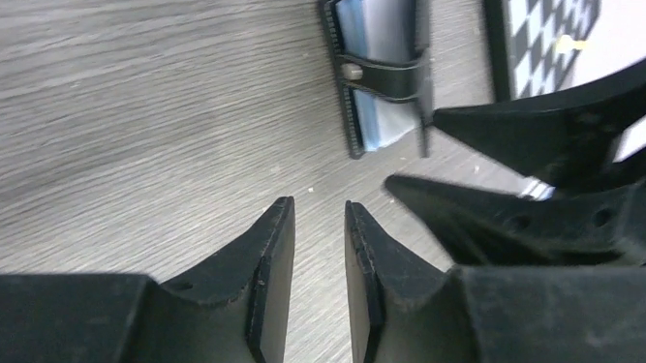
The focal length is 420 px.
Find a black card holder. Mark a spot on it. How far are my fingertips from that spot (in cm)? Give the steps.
Where the fingertips would meet: pixel (315, 204), depth ≈ 14.9 cm
Black card holder: pixel (397, 83), depth ≈ 22.6 cm
Ahead = object depth - fingertip depth = 22.6 - 14.9 = 7.7 cm
Right of the fingertips ≈ 4.3 cm
Down from the fingertips ≈ -5.6 cm
Total distance = √(ahead² + right² + down²) = √(7.7² + 4.3² + (-5.6)²) = 10.4 cm
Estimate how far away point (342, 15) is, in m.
0.225
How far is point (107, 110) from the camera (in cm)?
15.4
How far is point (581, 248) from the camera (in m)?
0.135
